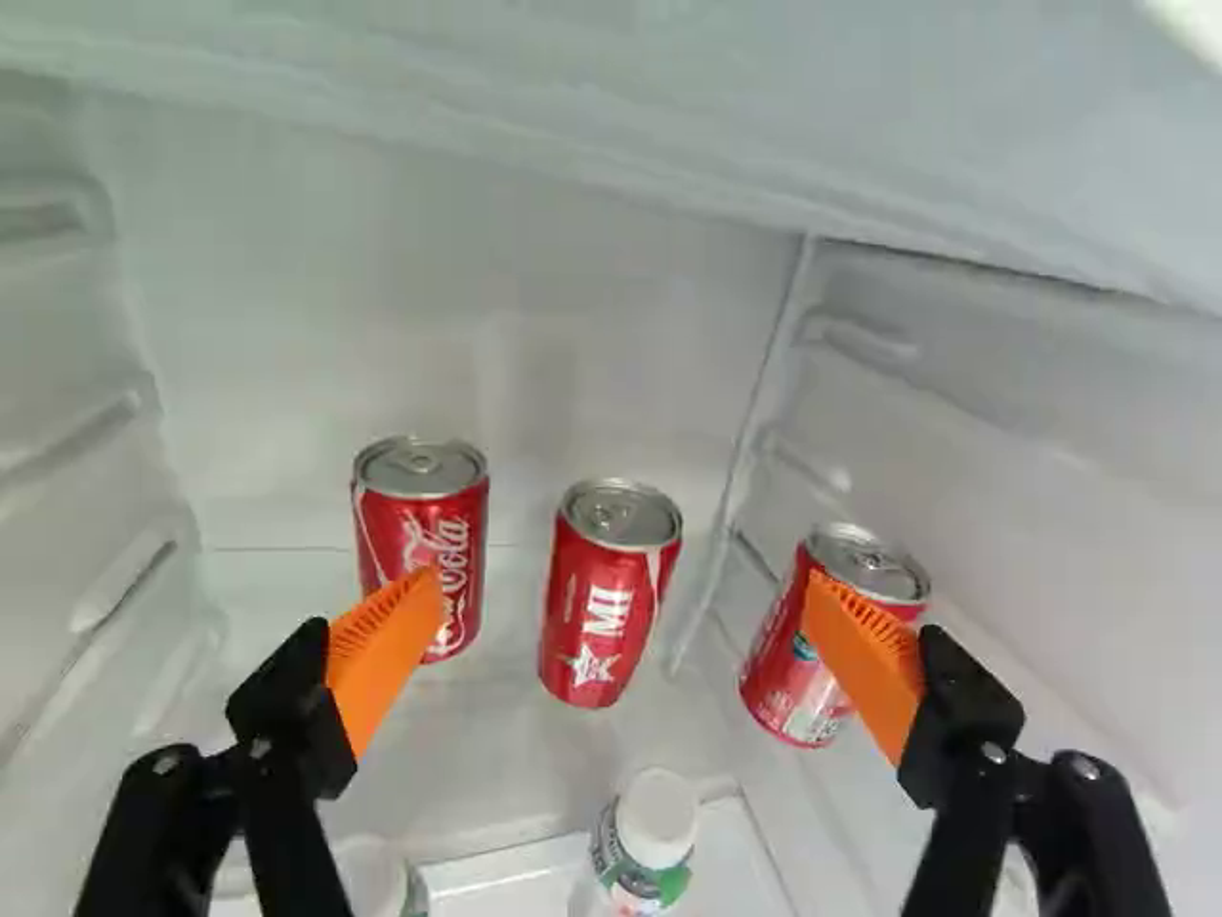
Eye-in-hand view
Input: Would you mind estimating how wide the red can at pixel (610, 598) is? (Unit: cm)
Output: approx. 5.1 centimetres
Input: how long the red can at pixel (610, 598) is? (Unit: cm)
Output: approx. 11.1 centimetres
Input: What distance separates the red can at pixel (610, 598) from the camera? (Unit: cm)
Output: approx. 19.1 centimetres
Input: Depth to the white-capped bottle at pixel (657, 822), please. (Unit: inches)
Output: approx. 8.6 inches
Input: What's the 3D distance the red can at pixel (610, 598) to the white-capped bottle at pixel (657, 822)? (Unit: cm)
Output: approx. 12.2 centimetres
